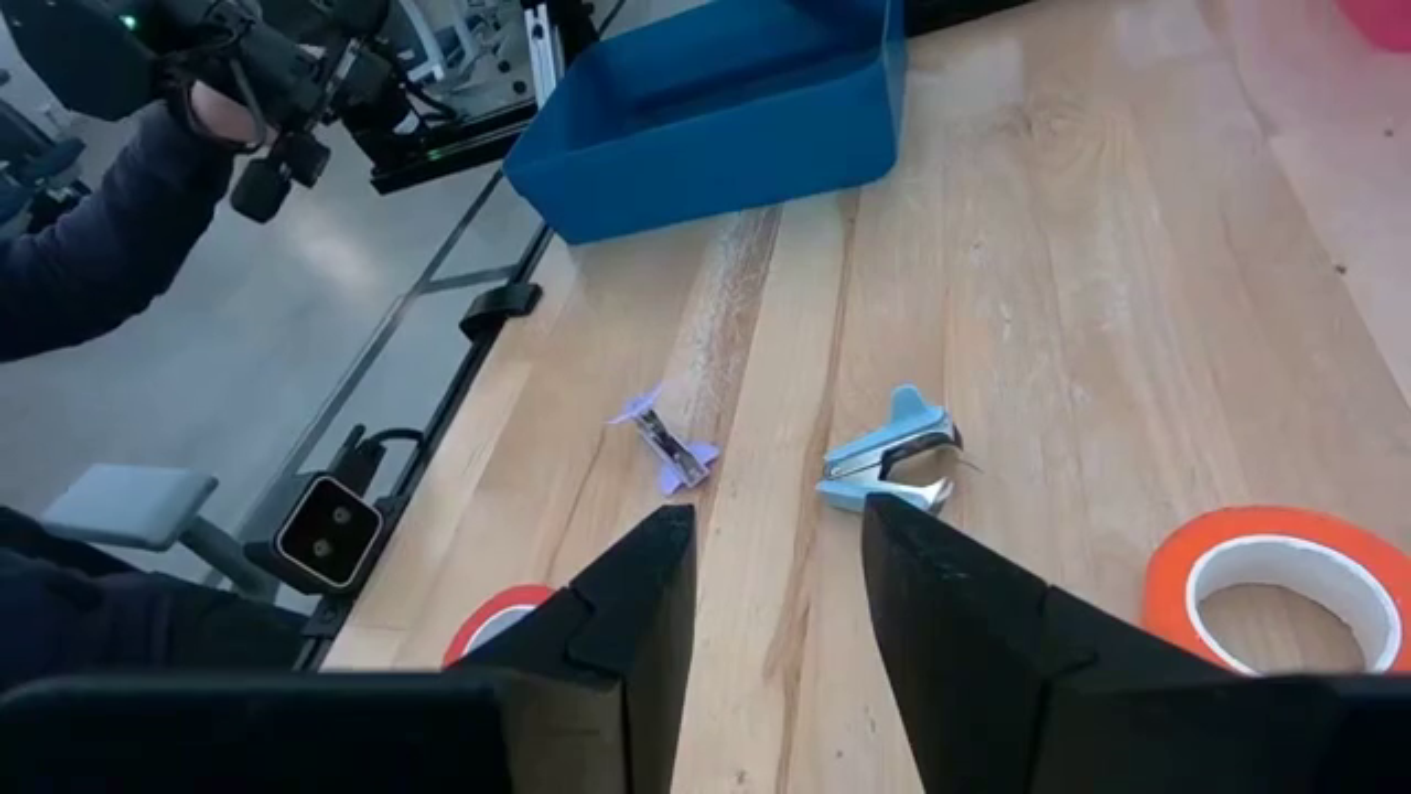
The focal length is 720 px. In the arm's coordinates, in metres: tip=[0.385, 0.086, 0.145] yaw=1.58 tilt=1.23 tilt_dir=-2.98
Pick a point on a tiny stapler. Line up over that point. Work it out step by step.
Tiny stapler: pixel (918, 431)
Spot straight below the gripper: below the image
Gap right in the image: about 0.022 m
Gap up in the image: about 0.114 m
Image right, in the arm's axes = (cos(yaw), sin(yaw)) = (cos(1.58), sin(1.58)) = (-0.009, 1.000)
Image up, in the arm's axes = (-sin(yaw), cos(yaw)) = (-1.000, -0.009)
Move = gap right * image right + gap up * image up = 0.022 * (-0.009, 1.000) + 0.114 * (-1.000, -0.009) = (-0.114, 0.021) m
Target = tip + move = (0.385, 0.086) + (-0.114, 0.021) = (0.271, 0.107) m
Length of the move = sqrt((-0.114)^2 + 0.021^2) = 0.116 m
Lined up before moving (within 0.02 m)? 0.116 >= 0.02, so no
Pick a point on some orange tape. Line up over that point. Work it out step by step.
Orange tape: pixel (1286, 548)
Spot straight below the gripper: below the image
Gap right in the image: about 0.105 m
Gap up in the image: about 0.045 m
Image right, in the arm's axes = (cos(yaw), sin(yaw)) = (cos(1.58), sin(1.58)) = (-0.009, 1.000)
Image up, in the arm's axes = (-sin(yaw), cos(yaw)) = (-1.000, -0.009)
Move = gap right * image right + gap up * image up = 0.105 * (-0.009, 1.000) + 0.045 * (-1.000, -0.009) = (-0.046, 0.105) m
Target = tip + move = (0.385, 0.086) + (-0.046, 0.105) = (0.339, 0.191) m
Length of the move = sqrt((-0.046)^2 + 0.105^2) = 0.115 m
Lined up before moving (within 0.02 m)? 0.115 >= 0.02, so no
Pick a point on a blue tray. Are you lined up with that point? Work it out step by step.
Blue tray: pixel (702, 124)
Spot straight below the gripper: below the image
Gap right in the image: about -0.041 m
Gap up in the image: about 0.333 m
Image right, in the arm's axes = (cos(yaw), sin(yaw)) = (cos(1.58), sin(1.58)) = (-0.009, 1.000)
Image up, in the arm's axes = (-sin(yaw), cos(yaw)) = (-1.000, -0.009)
Move = gap right * image right + gap up * image up = -0.041 * (-0.009, 1.000) + 0.333 * (-1.000, -0.009) = (-0.333, -0.044) m
Target = tip + move = (0.385, 0.086) + (-0.333, -0.044) = (0.052, 0.042) m
Length of the move = sqrt((-0.333)^2 + (-0.044)^2) = 0.336 m
Lined up (within 0.02 m)? 0.336 >= 0.02, so no
